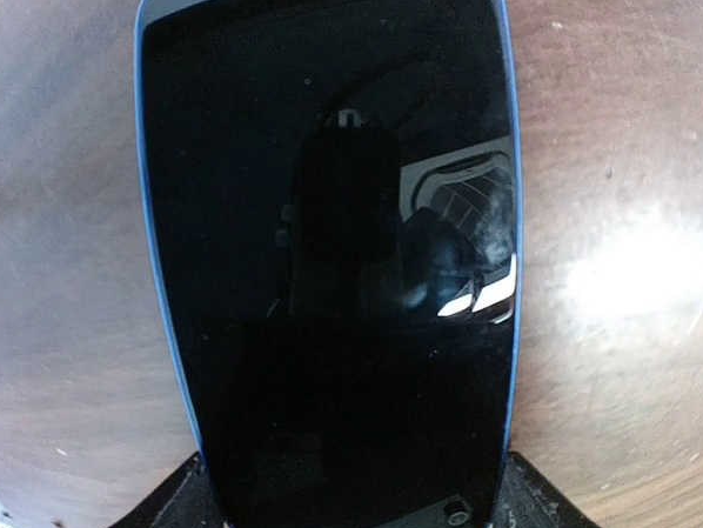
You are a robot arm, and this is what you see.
* **point (310, 499) observed depth:** 8.5 centimeters
* **range to point (677, 240):** 7.0 centimeters
* **distance point (343, 450) to point (55, 58):** 13.7 centimeters
